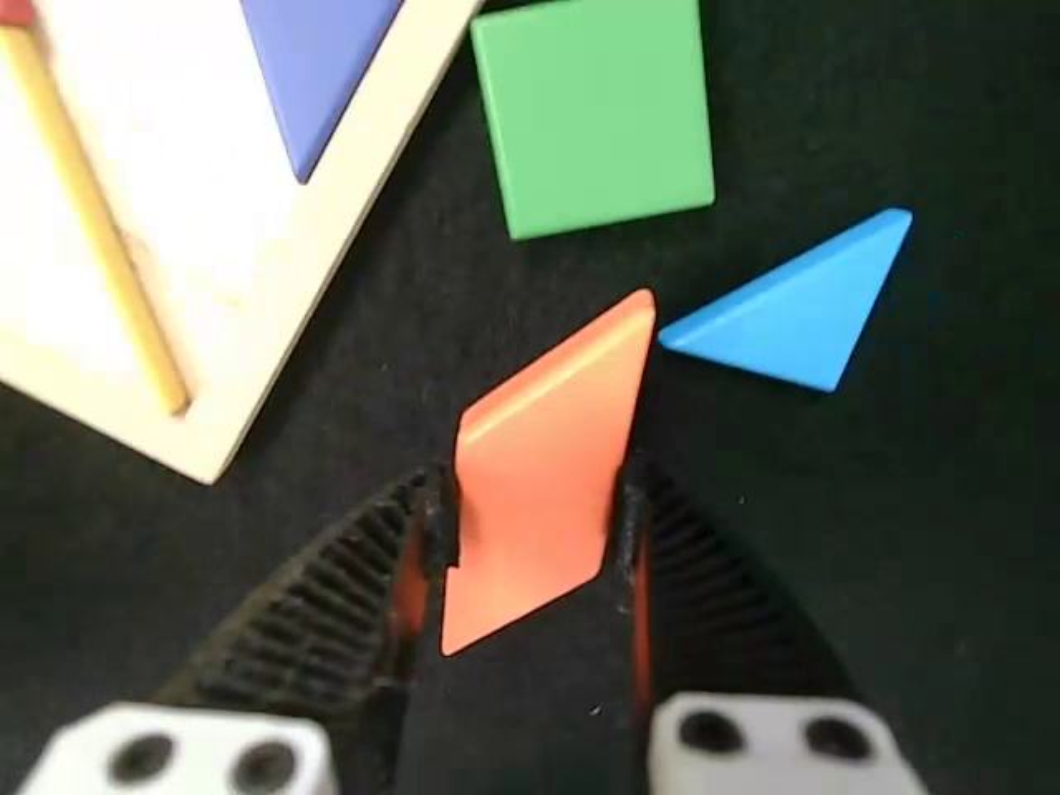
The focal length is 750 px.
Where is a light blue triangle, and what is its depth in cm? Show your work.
Pixel: (795, 317)
Endpoints: (779, 267), (839, 379)
Span in the image = √((839 − 779)² + (379 − 267)²) = 127 px
Physical span ≈ 2.4 cm
Depth = focal length × physical span / span in the image = 750 × 2.4 / 127 = 14.2 cm
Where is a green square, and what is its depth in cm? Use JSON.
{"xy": [597, 108], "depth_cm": 12.1}
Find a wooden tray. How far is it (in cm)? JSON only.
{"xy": [250, 373], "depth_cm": 13.9}
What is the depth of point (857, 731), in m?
0.075
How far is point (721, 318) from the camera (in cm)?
13.5
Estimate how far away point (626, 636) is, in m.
0.169
